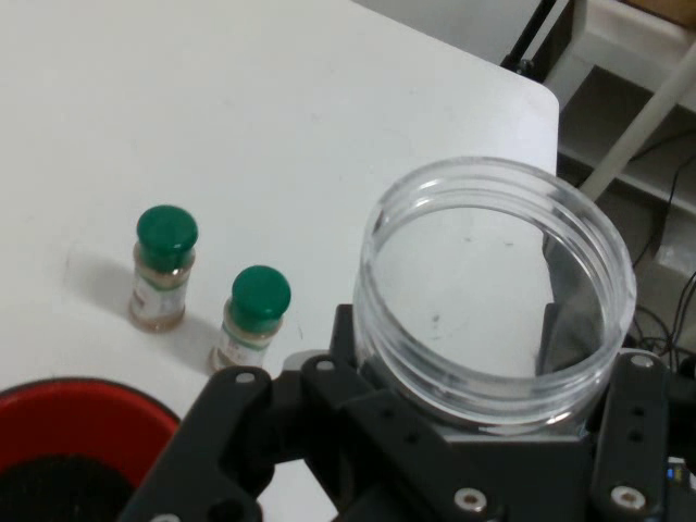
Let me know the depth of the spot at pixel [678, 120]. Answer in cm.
The distance from the camera to the spot at pixel [678, 120] is 128.6 cm.
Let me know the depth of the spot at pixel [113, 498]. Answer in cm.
The distance from the camera to the spot at pixel [113, 498] is 38.6 cm.
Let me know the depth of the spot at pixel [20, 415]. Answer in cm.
The distance from the camera to the spot at pixel [20, 415] is 36.5 cm.
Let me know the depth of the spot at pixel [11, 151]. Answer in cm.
The distance from the camera to the spot at pixel [11, 151] is 52.6 cm.
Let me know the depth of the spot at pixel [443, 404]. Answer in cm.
The distance from the camera to the spot at pixel [443, 404] is 14.0 cm.
